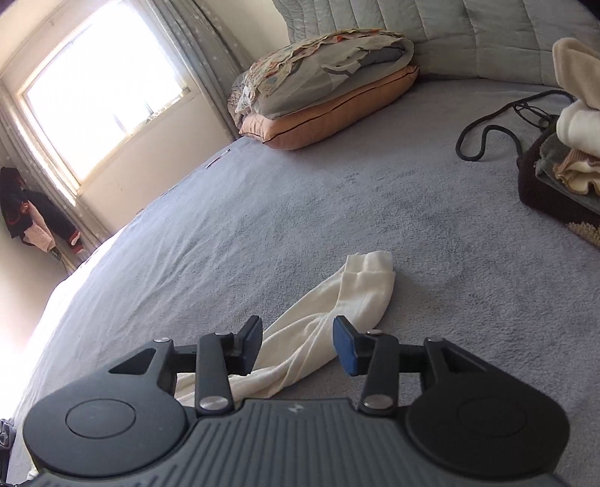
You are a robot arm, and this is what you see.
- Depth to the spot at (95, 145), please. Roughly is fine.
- It's about 195 centimeters away.
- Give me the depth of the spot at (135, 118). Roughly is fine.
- Depth: 200 centimeters.
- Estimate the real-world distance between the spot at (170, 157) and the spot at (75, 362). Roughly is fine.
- About 210 centimeters apart.
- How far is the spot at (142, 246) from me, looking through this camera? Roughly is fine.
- 74 centimeters.
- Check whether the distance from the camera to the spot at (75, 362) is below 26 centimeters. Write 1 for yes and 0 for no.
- 0
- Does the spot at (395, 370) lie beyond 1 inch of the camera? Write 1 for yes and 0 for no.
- 1
